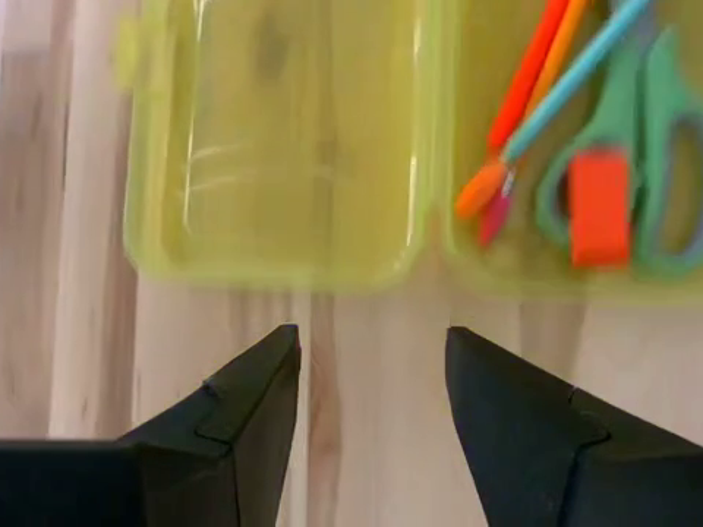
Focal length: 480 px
What distance is the green-handled scissors at (640, 161) from the camera at? Roughly is fine.
=> Roughly 198 mm from the viewpoint.
How far away from the viewer does point (525, 412) sit? Roughly is fine.
=> 71 mm from the camera.
does the open case at (290, 147) exceed 400 mm in distance from the camera
Yes or no?
=> no
How far away does point (624, 347) sit from the point where this was shot? Roughly is fine.
=> That's 201 mm.
